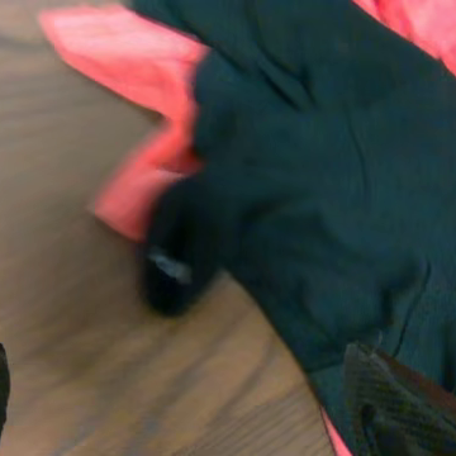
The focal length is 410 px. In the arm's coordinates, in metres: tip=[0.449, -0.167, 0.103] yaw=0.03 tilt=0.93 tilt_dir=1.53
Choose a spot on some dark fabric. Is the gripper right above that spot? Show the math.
Dark fabric: at (371, 204)
Where the gripper would land: (151, 413)
Error right in the picture ≈ 0.114 m
Error up in the picture ≈ 0.103 m
Picture right, in the arm's axes = (cos(yaw), sin(yaw)) = (cos(0.03), sin(0.03)) = (1.000, 0.030)
Picture up, in the arm's axes = (-sin(yaw), cos(yaw)) = (-0.030, 1.000)
Move = error right × picture right + error up × picture up = 0.114 × (1.000, 0.030) + 0.103 × (-0.030, 1.000) = (0.111, 0.106) m
New position = tip + move = (0.449, -0.167) + (0.111, 0.106) = (0.560, -0.061) m
Length of the move = √(0.111² + 0.106²) = 0.153 m
Lined up (within 0.02 m)? 0.153 ≥ 0.02, so no
